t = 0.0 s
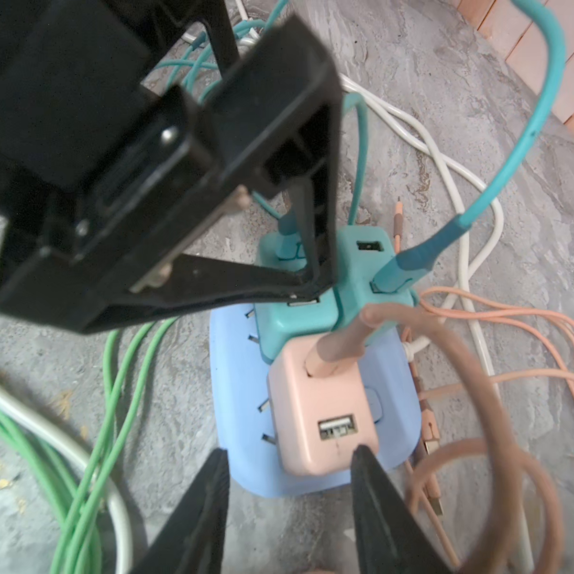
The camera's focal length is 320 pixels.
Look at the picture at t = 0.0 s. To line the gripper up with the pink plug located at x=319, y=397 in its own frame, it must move 0.3 cm up.
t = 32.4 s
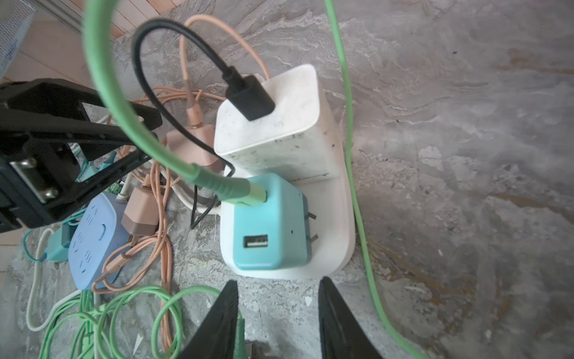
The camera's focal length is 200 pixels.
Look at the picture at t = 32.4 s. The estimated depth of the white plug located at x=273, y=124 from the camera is 8.5 cm.
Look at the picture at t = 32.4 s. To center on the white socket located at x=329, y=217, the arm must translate right.
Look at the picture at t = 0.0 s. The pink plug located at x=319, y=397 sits 11.1 cm from the camera.
